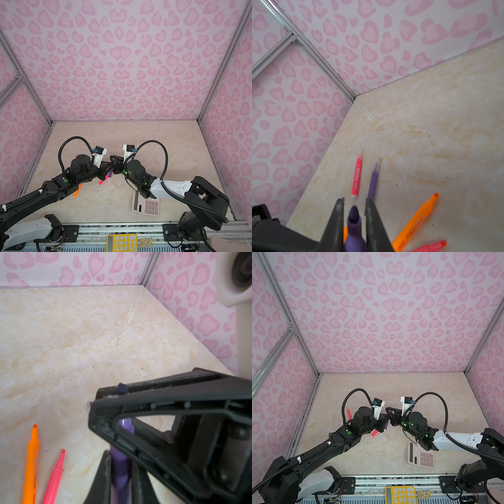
Is the distance from the camera to the surface at <255, 72> smaller than the distance from the camera to the orange pen at <419, 220>? (Y/N)
Answer:
N.
which one closer to camera, the surface at <348, 228> or the surface at <345, 217>?
Answer:
surface at <348, 228>
Give the depth of the surface at <391, 188> relative to the camera. (Unit: millimetres) Number only.
Answer:
314
does the surface at <456, 199> sit closer to the lens than the surface at <403, 88> does
(Y/N)
Answer:
Y.
Estimate how far from the lens the surface at <447, 186> is. (Unit: millimetres) Number only.
Answer:
261
Straight-line distance, the surface at <348, 228> to the orange pen at <419, 220>? (Unit: millimetres) Number only.
Answer:
207
